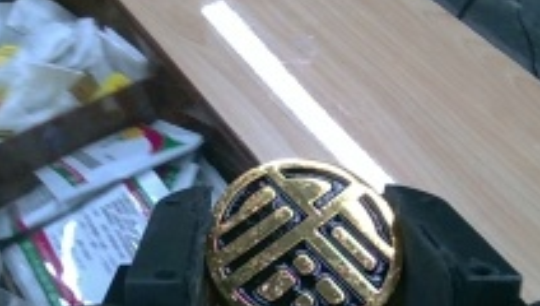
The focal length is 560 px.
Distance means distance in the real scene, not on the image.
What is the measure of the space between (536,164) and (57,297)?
0.302m

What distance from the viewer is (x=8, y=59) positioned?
1.035 feet

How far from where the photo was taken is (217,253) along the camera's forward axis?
9.1cm

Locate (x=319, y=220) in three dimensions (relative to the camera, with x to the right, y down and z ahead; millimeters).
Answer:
(8, 11, 93)

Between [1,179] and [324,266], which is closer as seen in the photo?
[324,266]

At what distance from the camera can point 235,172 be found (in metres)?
0.286

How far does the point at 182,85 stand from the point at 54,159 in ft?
0.262

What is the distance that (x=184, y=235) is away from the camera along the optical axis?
0.083 meters

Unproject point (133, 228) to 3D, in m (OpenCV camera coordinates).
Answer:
(-0.064, 0.035, 0.256)

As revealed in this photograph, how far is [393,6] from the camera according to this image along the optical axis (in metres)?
0.455

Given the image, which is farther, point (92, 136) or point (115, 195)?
point (92, 136)

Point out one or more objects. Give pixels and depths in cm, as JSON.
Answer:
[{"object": "round knob", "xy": [301, 253], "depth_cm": 9.0}, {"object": "packets", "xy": [92, 218], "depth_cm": 25.8}]

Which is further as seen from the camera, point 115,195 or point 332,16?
point 332,16

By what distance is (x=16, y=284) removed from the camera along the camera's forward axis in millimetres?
242

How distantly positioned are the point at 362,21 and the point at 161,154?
22.8 cm

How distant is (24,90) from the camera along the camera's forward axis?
30.9 cm

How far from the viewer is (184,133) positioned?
30.4 centimetres
